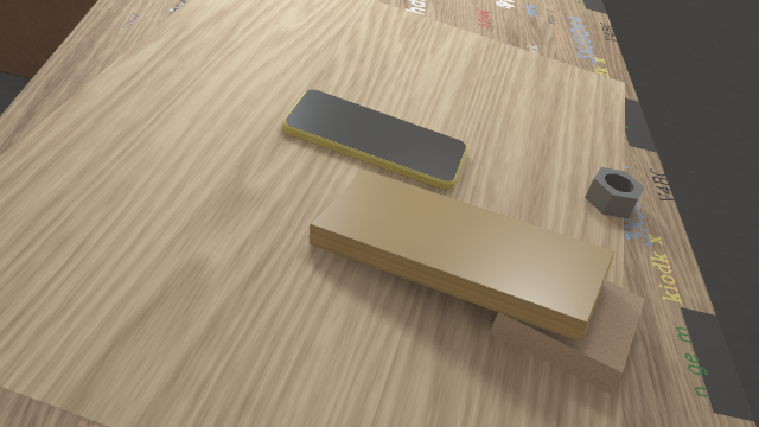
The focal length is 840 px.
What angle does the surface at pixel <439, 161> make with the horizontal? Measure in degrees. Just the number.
0

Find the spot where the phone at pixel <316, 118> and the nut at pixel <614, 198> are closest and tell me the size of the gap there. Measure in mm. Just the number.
104

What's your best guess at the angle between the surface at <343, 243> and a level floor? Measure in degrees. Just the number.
89

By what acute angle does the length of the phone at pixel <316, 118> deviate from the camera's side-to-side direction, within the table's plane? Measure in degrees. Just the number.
15

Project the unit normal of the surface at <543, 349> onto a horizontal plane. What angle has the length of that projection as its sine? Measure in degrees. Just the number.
90

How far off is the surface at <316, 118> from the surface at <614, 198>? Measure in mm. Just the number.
247

